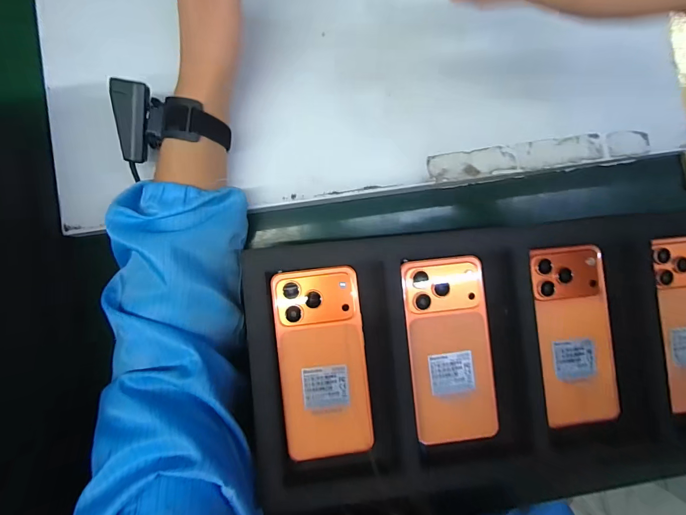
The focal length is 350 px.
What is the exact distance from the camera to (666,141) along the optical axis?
39.8 centimetres

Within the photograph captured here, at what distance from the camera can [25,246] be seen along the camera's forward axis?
0.968 ft

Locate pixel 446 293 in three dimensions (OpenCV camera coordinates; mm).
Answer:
(94, 32, 315)

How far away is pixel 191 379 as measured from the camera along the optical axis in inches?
10.94

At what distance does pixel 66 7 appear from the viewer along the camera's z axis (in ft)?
1.204

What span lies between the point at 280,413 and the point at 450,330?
0.168 meters

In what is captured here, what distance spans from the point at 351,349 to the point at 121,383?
18.6 cm

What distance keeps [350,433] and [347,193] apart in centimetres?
23.4

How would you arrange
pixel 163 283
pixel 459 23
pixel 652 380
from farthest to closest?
1. pixel 459 23
2. pixel 652 380
3. pixel 163 283

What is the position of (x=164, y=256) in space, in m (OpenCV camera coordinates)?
(-0.145, -0.001, 0.283)

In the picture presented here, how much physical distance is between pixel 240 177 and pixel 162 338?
17.0 cm

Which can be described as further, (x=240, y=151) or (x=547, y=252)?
(x=240, y=151)

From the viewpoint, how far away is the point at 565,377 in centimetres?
32.1

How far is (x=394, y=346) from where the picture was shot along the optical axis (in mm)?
301

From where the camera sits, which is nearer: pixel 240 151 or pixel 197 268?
pixel 197 268

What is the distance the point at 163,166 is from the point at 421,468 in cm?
34.7

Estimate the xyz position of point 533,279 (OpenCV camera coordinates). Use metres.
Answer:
(0.174, 0.020, 0.320)

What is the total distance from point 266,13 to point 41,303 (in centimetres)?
35.9

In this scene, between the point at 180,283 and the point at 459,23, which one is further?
the point at 459,23

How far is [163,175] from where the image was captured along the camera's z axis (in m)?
0.308

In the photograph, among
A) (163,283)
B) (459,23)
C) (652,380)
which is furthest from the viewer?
(459,23)

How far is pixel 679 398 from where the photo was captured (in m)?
0.330

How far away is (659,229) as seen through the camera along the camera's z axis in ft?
1.080
